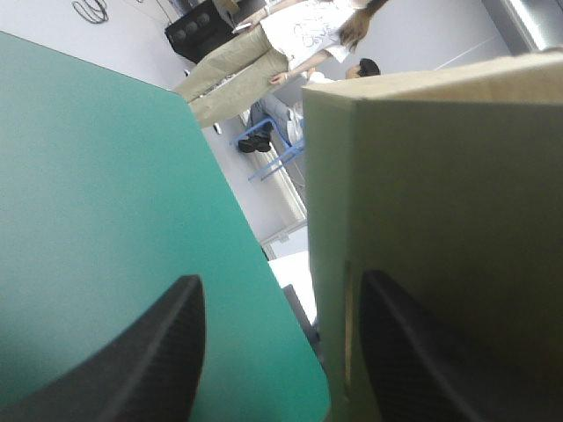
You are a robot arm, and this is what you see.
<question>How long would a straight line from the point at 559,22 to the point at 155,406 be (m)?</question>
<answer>Approx. 3.456 m.</answer>
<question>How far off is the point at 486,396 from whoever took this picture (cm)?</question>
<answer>Approx. 6.3 cm.</answer>
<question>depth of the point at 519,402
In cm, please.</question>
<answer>Approx. 6.1 cm.</answer>
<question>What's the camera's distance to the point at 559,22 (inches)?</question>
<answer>Approx. 110.4 in.</answer>
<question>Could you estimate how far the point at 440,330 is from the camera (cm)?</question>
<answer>Approx. 8.5 cm.</answer>
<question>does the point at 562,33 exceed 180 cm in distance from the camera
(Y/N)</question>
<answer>Y.</answer>
